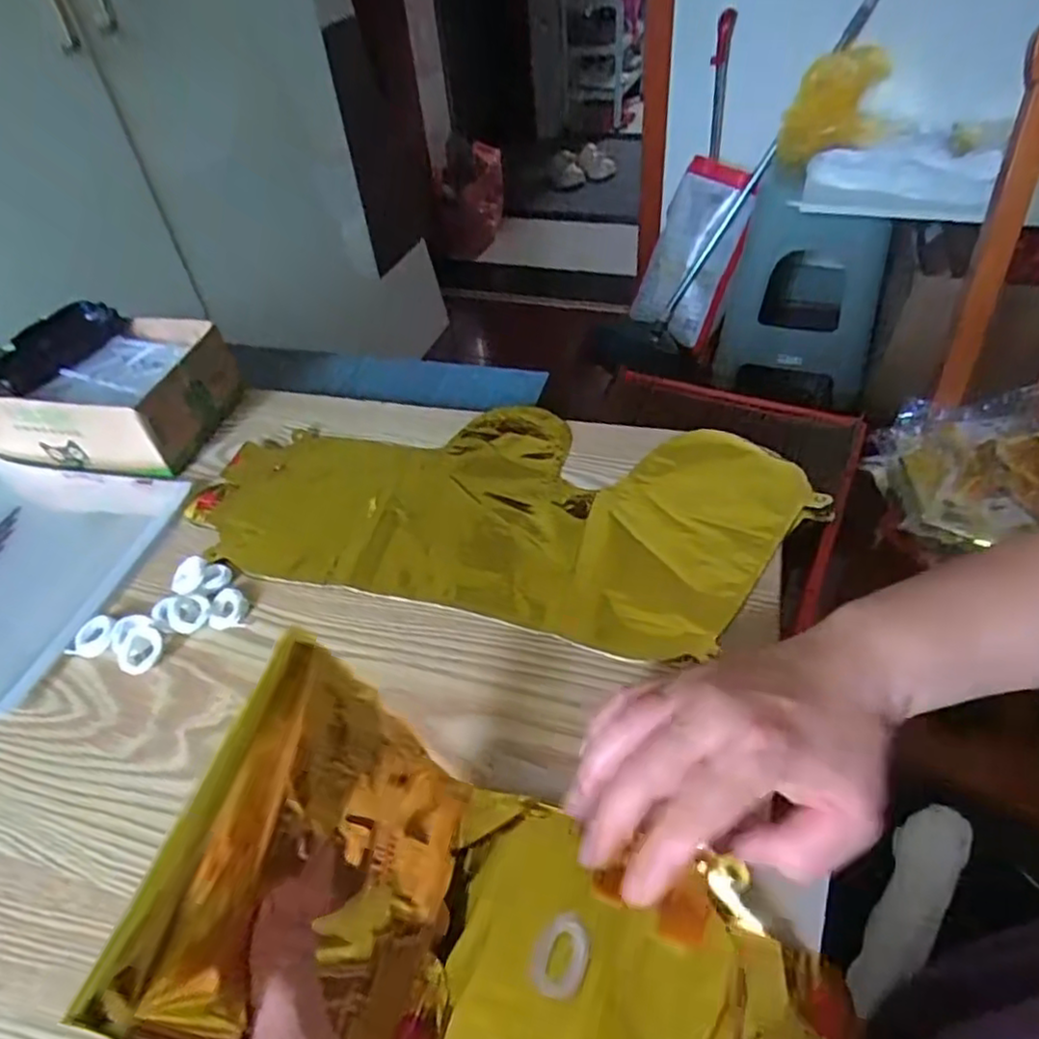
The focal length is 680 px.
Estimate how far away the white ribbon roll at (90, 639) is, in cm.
42.9
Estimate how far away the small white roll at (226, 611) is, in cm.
43.8
